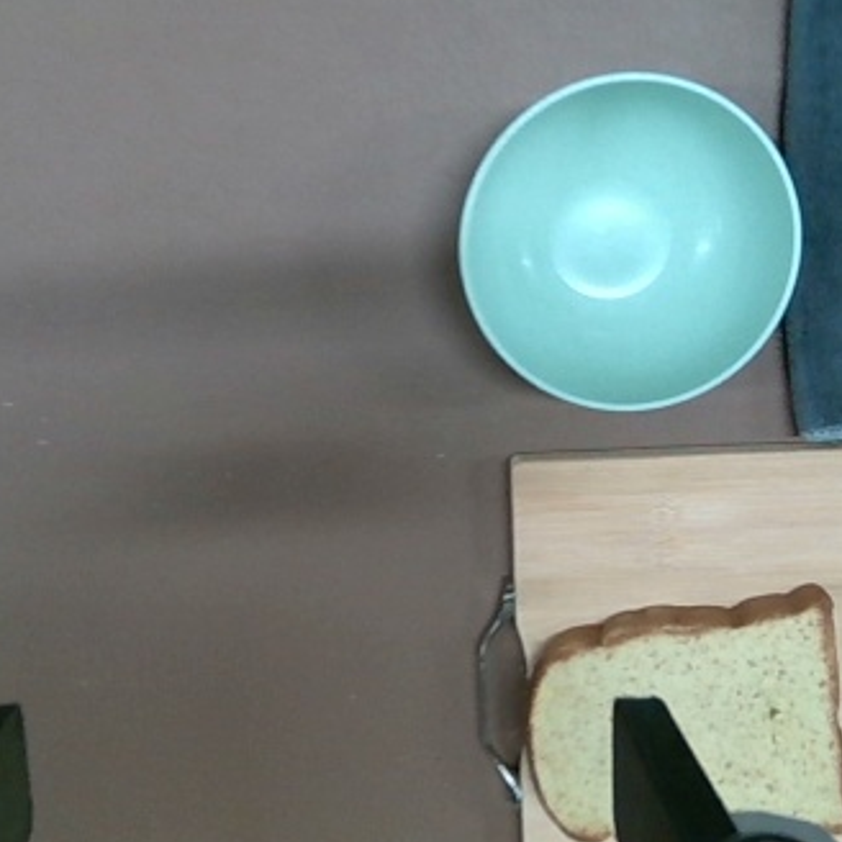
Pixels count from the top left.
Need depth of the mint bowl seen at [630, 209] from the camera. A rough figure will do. Around 43 centimeters.
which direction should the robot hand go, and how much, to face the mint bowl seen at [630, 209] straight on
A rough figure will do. 12 centimeters right, 9 centimeters up.
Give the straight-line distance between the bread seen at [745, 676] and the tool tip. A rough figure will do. Around 34 centimeters.
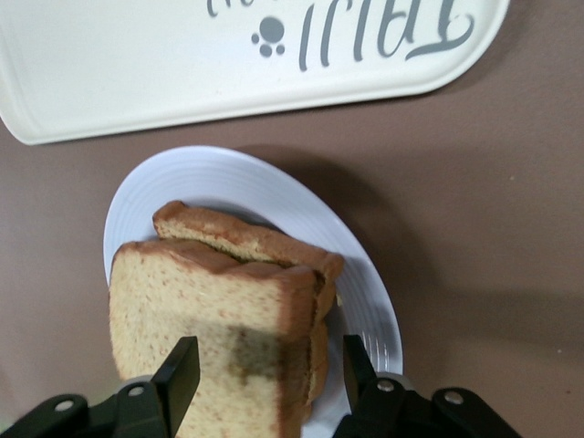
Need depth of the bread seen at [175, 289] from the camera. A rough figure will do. Around 18 centimeters.
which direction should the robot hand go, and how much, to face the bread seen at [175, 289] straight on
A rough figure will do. 5 centimeters left, 2 centimeters up.
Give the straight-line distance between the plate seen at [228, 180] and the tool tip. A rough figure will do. Around 9 centimeters.
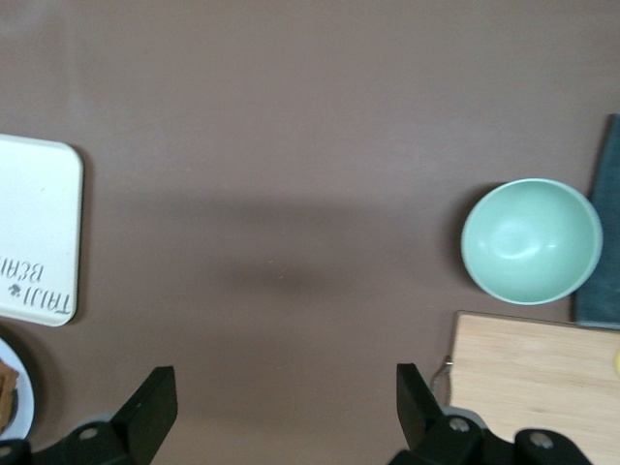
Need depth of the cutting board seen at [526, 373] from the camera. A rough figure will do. Around 44 centimeters.
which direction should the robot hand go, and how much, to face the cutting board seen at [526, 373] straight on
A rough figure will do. 27 centimeters right, 14 centimeters down.
